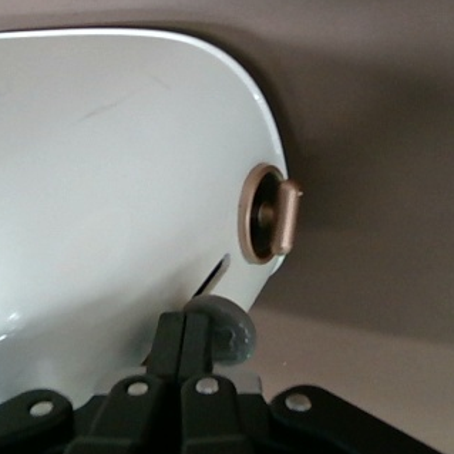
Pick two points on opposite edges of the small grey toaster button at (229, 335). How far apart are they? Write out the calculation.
Physical size ≈ 2.1 cm
Opposite edges: (207, 295), (243, 360)
Size in pixels = √((243 − 207)² + (360 − 295)²) = 74 px
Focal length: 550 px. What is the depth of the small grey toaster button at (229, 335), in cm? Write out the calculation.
Distance from the camera = focal length × physical size / size in pixels = 550 × 2.1 / 74 = 15.6 cm
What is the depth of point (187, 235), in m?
0.173
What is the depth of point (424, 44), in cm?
19.8
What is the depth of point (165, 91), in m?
0.191
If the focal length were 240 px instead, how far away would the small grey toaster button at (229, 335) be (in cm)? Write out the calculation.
Distance from the camera = focal length × physical size / size in pixels = 240 × 2.1 / 74 = 6.8 cm
